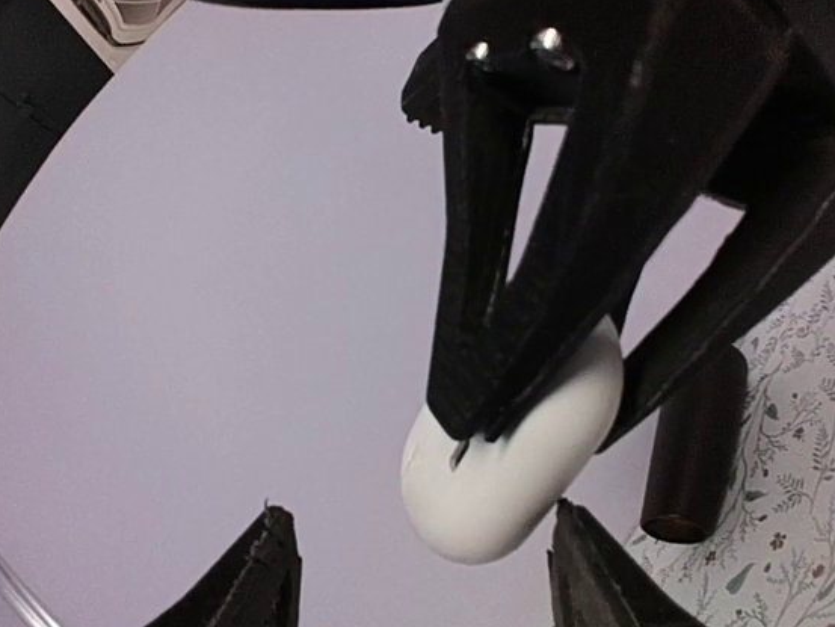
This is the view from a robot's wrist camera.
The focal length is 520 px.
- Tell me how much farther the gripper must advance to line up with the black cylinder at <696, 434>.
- roughly 26.2 centimetres
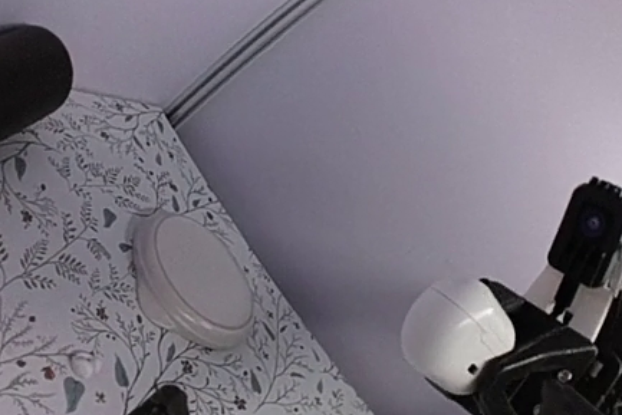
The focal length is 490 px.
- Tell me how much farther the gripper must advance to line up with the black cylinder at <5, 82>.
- roughly 27.2 centimetres
